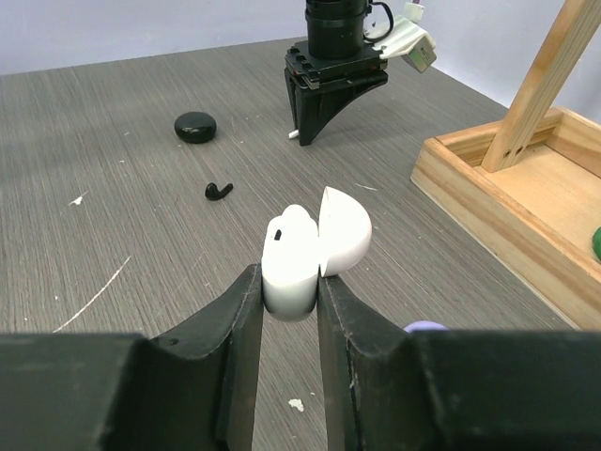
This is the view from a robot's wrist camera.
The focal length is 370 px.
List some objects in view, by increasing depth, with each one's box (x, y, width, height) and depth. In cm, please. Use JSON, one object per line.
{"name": "black round object", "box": [305, 0, 63, 60], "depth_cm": 34.6}
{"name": "green ball", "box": [592, 227, 9, 32], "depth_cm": 35.2}
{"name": "small black curved object", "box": [205, 182, 29, 19], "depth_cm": 36.2}
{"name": "wooden tray", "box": [411, 0, 190, 329], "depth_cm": 41.8}
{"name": "black round object", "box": [175, 112, 42, 32], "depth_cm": 42.4}

